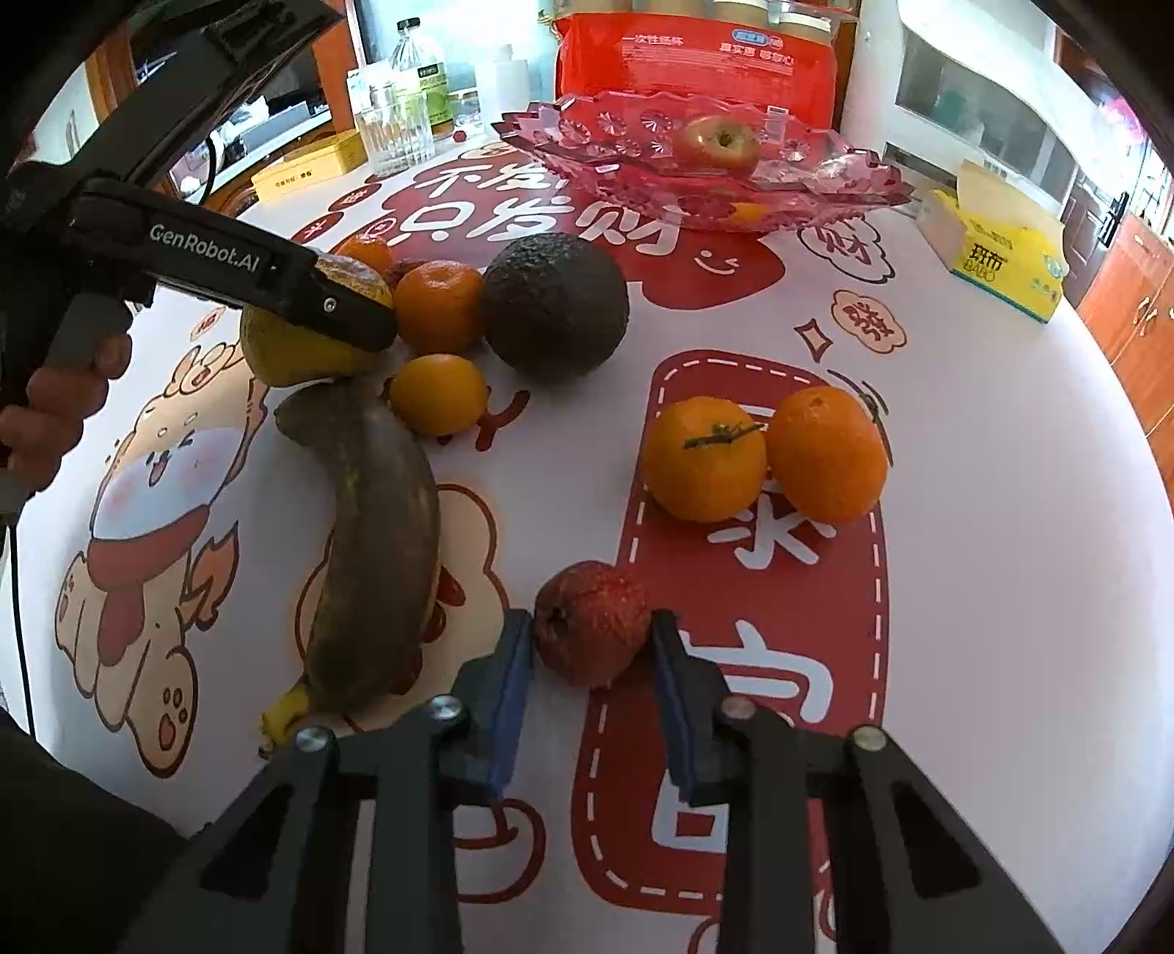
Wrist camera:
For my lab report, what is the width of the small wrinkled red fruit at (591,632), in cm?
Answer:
about 2.9 cm
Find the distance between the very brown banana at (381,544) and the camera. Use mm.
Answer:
about 115 mm
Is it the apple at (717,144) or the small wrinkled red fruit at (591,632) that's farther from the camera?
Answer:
the apple
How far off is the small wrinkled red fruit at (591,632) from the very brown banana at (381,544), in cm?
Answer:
about 6.2 cm
